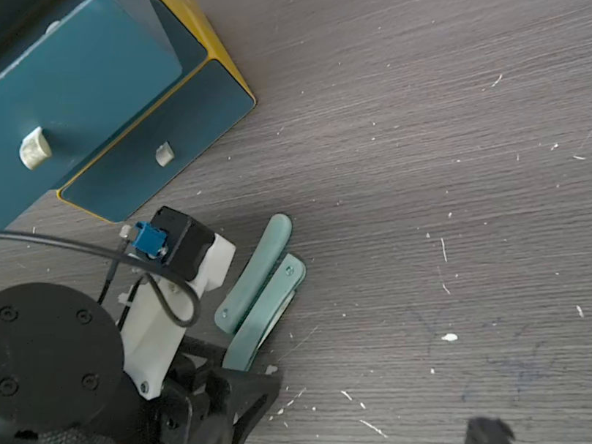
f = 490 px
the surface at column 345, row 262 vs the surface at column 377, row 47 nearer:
the surface at column 345, row 262
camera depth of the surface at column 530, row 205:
12 inches
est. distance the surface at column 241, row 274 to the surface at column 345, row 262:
4 inches
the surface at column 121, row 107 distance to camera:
13 inches
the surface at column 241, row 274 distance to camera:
17 inches
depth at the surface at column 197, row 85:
17 inches
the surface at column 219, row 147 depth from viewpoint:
19 inches
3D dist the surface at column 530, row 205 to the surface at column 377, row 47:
8 inches
